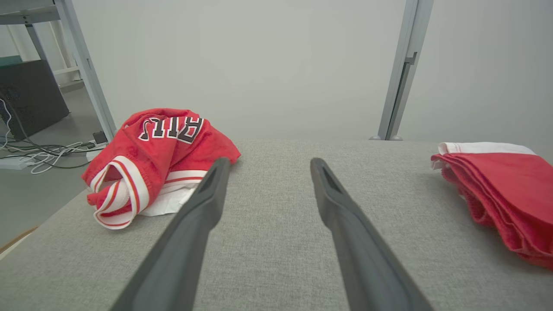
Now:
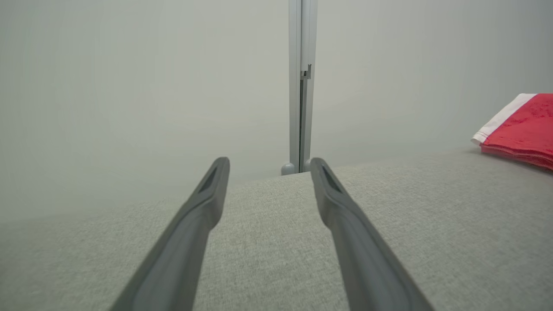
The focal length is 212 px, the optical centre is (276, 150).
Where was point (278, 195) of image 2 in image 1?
[377, 147]
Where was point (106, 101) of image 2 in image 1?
[255, 71]
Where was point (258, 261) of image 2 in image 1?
[368, 171]
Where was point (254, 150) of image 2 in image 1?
[350, 120]
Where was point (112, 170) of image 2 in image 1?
[248, 120]
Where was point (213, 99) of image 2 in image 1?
[327, 76]
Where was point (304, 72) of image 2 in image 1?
[408, 59]
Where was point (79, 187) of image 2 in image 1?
[226, 128]
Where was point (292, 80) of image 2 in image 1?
[395, 65]
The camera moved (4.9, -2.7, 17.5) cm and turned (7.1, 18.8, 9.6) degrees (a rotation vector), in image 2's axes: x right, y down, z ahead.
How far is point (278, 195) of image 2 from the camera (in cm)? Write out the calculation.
Match in image 1: (377, 147)
Lens distortion: small
With the camera's turn undone = (377, 147) rotated by (-7.1, -18.8, -9.6) degrees = (302, 163)
Disparity in y = 163 − 195 = -32 px
Pixels from centre = 163 − 150 = 13 px
Depth = (focal length × move down − pixels from centre × move ahead) / disparity = (212 × (-2.7) − 13 × 17.5) / (-32) = (-572.4 − 227.5) / (-32) = -799.9 / (-32) = 25.0 cm
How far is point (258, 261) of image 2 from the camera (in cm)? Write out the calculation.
Match in image 1: (368, 171)
Lens distortion: small
With the camera's turn undone = (368, 171) rotated by (-7.1, -18.8, -9.6) degrees = (298, 186)
Disparity in y = 186 − 261 = -75 px
Pixels from centre = 186 − 150 = 36 px
Depth = (focal length × move down − pixels from centre × move ahead) / disparity = (212 × (-2.7) − 36 × 17.5) / (-75) = (-572.4 − 630) / (-75) = -1202.4 / (-75) = 16.0 cm
